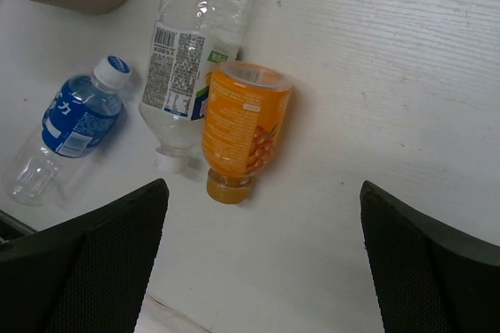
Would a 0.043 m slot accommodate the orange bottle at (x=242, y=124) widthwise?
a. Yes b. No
b
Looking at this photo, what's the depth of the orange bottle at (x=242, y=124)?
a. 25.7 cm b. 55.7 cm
a
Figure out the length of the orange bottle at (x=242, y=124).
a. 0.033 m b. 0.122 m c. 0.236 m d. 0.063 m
b
